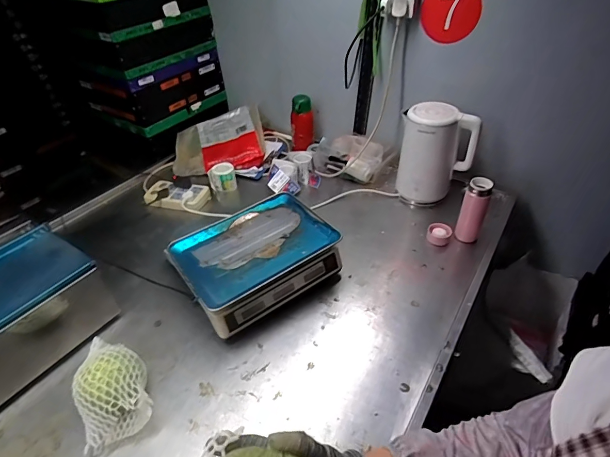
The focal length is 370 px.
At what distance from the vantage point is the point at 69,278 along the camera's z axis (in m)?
0.700

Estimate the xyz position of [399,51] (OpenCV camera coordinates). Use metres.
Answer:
(0.271, -0.509, 1.077)

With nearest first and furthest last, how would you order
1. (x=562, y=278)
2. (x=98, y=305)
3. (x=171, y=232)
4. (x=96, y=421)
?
(x=96, y=421) < (x=98, y=305) < (x=171, y=232) < (x=562, y=278)

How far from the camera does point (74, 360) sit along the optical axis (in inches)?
28.75

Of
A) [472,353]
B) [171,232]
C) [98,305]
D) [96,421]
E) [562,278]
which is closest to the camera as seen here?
[96,421]

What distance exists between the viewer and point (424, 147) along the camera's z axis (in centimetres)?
94.3

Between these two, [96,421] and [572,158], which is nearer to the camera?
[96,421]

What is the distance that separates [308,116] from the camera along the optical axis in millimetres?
1220

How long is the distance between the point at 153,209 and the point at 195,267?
16.45 inches

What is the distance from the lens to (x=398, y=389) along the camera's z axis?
67.1 centimetres

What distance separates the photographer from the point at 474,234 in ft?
3.042

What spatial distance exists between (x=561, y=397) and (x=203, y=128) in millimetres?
1320

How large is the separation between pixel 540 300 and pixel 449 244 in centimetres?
57.9

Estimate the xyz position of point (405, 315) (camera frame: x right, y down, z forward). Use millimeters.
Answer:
(213, 185, 791)

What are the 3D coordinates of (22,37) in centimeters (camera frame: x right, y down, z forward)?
(-106.7, -72.1, 141.6)

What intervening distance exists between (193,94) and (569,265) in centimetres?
138.8

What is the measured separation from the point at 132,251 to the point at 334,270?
549mm

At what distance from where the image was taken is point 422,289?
2.765ft

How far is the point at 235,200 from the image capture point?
3.867ft

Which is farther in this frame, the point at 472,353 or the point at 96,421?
the point at 472,353

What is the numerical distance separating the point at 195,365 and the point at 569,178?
3.467 feet

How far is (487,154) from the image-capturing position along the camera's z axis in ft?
3.320

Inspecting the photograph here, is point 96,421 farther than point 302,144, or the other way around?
point 302,144
